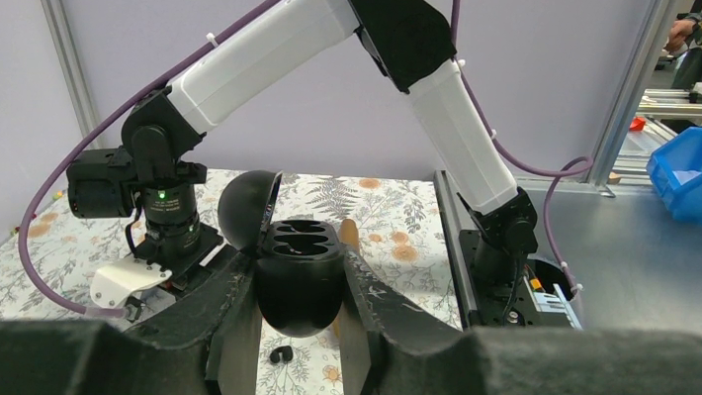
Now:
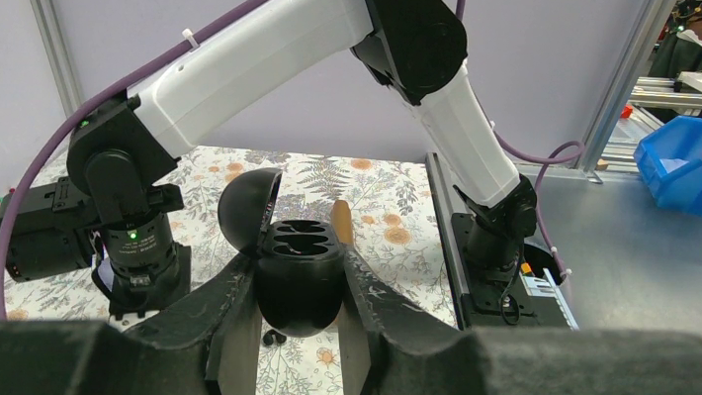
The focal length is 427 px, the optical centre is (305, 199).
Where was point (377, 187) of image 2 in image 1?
[385, 206]
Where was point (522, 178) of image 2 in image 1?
[520, 190]
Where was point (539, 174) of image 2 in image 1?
[549, 189]
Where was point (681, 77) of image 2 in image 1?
[696, 88]
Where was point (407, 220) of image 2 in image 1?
[415, 237]
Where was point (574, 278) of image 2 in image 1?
[587, 294]
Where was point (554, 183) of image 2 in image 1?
[565, 198]
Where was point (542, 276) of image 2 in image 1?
[552, 292]
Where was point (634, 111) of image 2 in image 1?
[647, 123]
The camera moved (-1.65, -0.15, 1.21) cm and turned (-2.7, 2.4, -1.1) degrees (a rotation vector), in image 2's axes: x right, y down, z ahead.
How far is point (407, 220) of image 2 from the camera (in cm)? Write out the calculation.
In image 1: (415, 237)
Lens distortion: small
Corrected for the turn = (415, 237) rotated by (2.7, -2.4, 1.1) degrees = (395, 218)
Parallax in x = 395 - 407 = -12 px
Pixels from centre = 395 - 305 = 90 px
Depth = (focal length * move right - pixels from centre * move ahead) / parallax = (427 * (-1.65) - 90 * 1.21) / (-12) = (-704.55 - 108.9) / (-12) = -813.45 / (-12) = 67.8 cm
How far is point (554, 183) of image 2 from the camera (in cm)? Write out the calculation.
In image 1: (565, 198)
Lens distortion: small
Corrected for the turn = (565, 198) rotated by (2.7, -2.4, 1.1) degrees = (541, 183)
Parallax in x = 541 - 554 = -13 px
Pixels from centre = 541 - 305 = 236 px
Depth = (focal length * move right - pixels from centre * move ahead) / parallax = (427 * (-1.65) - 236 * 1.21) / (-13) = (-704.55 - 285.56) / (-13) = -990.11 / (-13) = 76.2 cm
